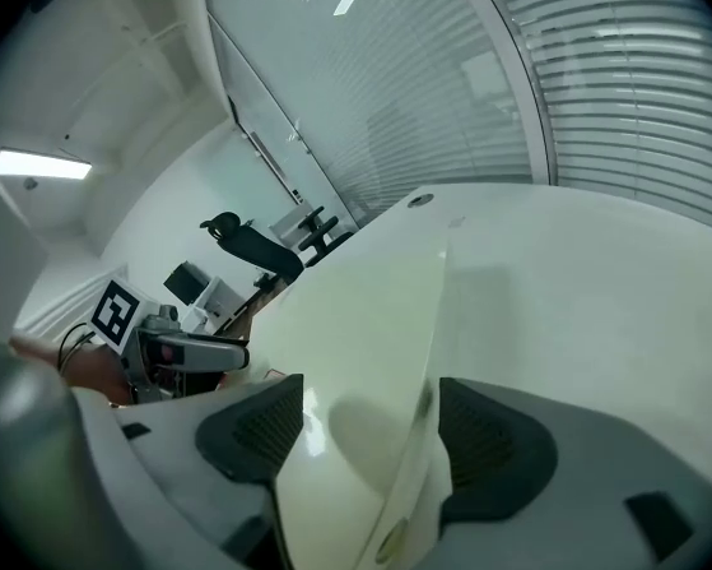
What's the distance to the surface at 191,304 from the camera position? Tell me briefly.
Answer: The surface at 191,304 is at a depth of 2080 mm.
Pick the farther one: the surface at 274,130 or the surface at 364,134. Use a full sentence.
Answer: From the camera's viewpoint, the farther of the surface at 274,130 and the surface at 364,134 is the surface at 274,130.
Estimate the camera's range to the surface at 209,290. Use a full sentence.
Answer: From the lens, the surface at 209,290 is about 2158 mm away.
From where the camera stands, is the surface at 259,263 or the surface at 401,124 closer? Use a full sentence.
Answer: In this photo, of the surface at 259,263 and the surface at 401,124, the one closer to the camera is the surface at 401,124.
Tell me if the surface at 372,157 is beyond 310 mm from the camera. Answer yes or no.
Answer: yes
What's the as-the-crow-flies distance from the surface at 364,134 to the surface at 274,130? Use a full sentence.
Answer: The real-world distance between the surface at 364,134 and the surface at 274,130 is approximately 1038 mm.
